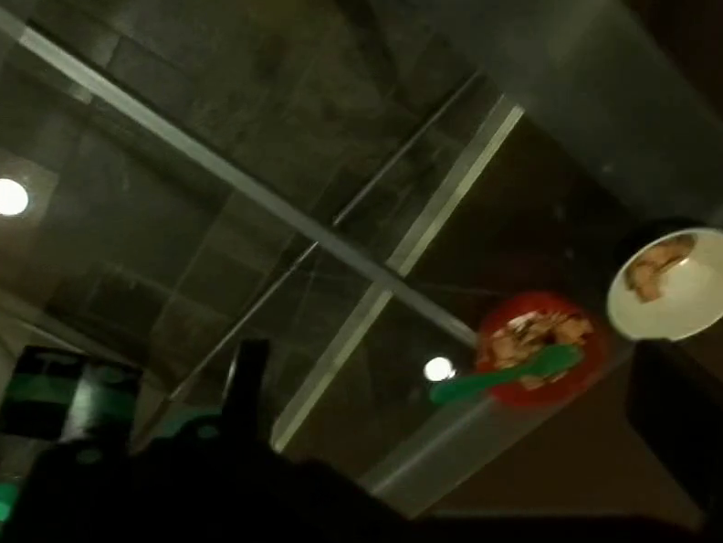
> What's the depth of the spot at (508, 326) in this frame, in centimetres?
The spot at (508, 326) is at a depth of 62.5 cm.
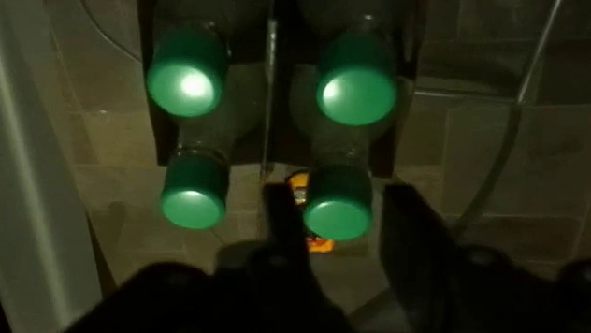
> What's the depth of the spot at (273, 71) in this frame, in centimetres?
The spot at (273, 71) is at a depth of 26.1 cm.
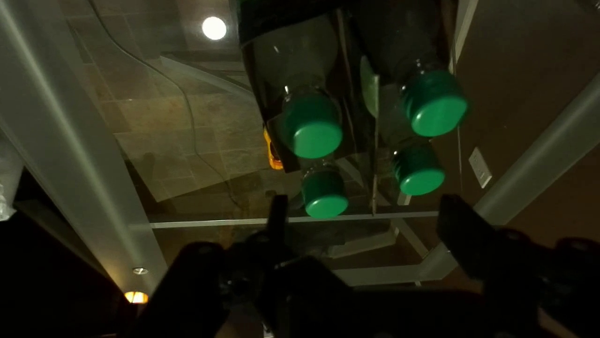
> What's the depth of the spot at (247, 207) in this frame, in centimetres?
The spot at (247, 207) is at a depth of 52.6 cm.
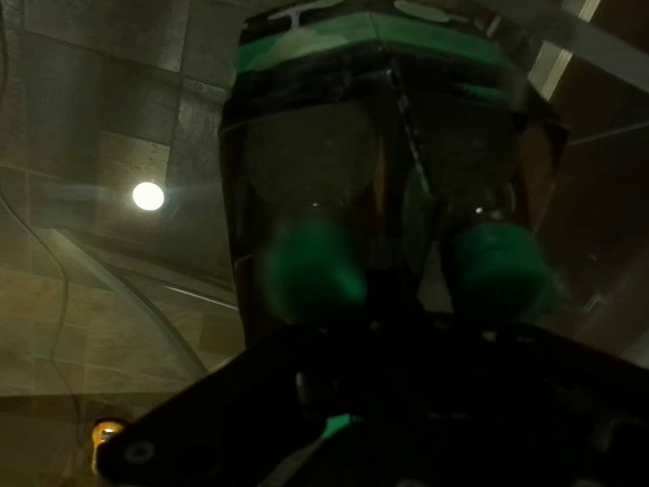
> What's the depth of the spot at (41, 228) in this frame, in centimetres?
The spot at (41, 228) is at a depth of 33.7 cm.
